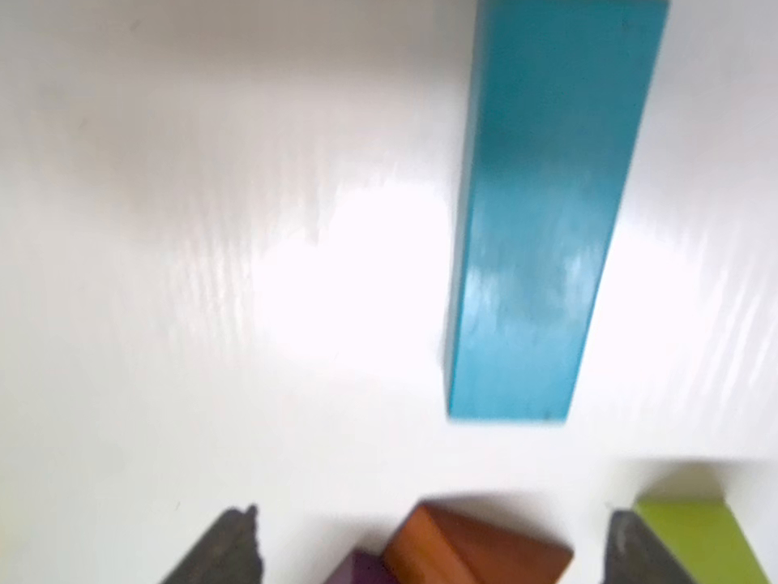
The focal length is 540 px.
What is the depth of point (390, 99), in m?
0.106
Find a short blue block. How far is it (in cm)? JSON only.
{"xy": [565, 38], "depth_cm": 8.7}
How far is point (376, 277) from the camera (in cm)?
12.5
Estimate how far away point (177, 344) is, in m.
0.132
